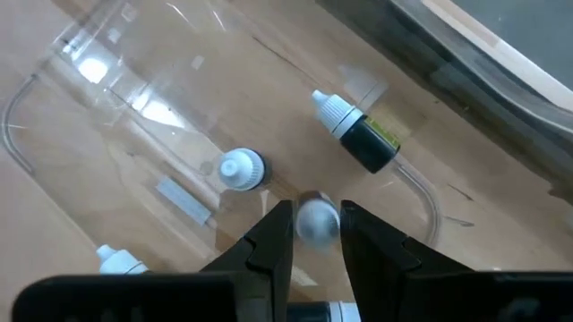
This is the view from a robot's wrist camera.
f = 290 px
Question: Horizontally in the image, which side of the white cap @ column 242, row 165 is the gripper on?
Answer: right

Question: In camera terms, the target is the small bottle @ column 371, row 143: what left/right, up/down and forward/back move should the white cap @ column 242, row 165 make to get there?
Answer: 0.056 meters to the right, 0.010 meters up and 0.018 meters forward

